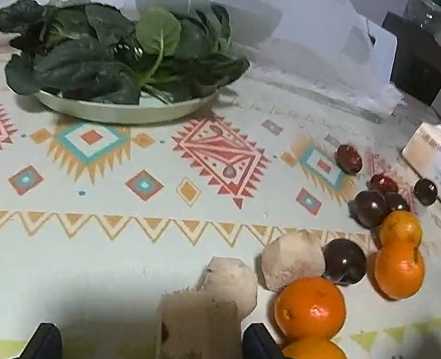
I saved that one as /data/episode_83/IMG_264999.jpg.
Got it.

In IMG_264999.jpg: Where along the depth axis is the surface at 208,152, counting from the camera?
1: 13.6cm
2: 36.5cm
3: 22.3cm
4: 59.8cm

3

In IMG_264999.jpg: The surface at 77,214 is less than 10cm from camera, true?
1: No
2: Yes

1

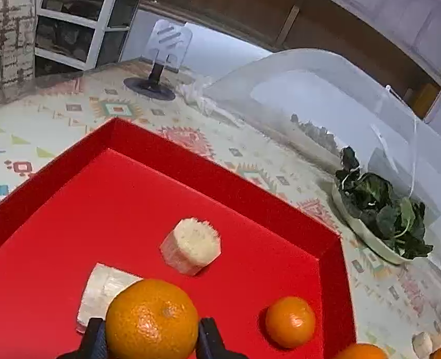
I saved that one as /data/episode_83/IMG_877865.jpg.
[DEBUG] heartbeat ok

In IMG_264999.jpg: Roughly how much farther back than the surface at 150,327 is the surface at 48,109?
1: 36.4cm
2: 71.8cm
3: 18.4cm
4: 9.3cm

4

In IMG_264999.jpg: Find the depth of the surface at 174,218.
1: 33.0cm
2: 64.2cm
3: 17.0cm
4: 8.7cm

3

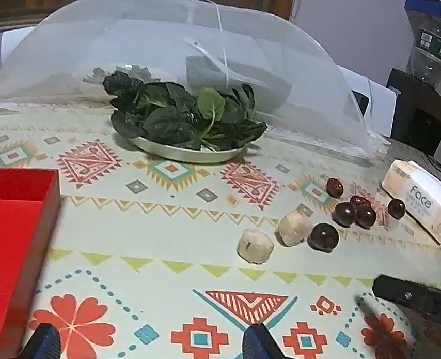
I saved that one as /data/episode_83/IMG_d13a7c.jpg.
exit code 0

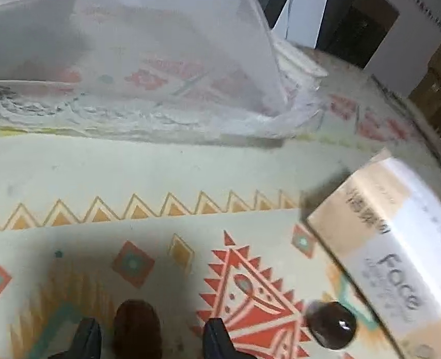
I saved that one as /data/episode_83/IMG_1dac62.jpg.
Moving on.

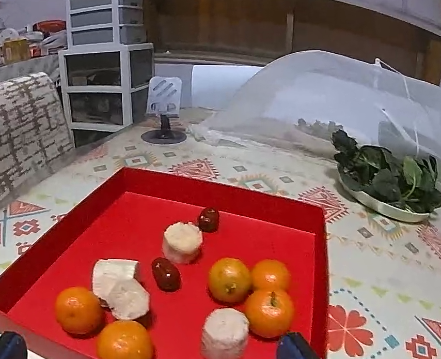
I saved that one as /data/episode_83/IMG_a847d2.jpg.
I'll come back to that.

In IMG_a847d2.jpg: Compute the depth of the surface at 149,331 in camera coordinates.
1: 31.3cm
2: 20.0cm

2

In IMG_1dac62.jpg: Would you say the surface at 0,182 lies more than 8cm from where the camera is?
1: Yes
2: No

1

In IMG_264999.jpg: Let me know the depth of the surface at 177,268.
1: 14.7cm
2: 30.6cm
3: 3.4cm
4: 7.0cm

1

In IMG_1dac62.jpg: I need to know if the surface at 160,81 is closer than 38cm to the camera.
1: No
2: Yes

2

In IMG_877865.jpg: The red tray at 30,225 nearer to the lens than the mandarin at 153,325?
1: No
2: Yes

1

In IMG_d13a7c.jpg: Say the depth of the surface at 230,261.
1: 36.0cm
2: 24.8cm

2

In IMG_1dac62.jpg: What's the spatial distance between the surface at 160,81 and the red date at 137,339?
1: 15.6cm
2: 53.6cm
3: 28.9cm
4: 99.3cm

1

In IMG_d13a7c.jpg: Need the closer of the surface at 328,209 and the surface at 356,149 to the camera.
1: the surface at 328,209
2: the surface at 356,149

1

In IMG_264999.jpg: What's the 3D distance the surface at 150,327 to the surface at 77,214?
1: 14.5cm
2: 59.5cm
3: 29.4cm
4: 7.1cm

4

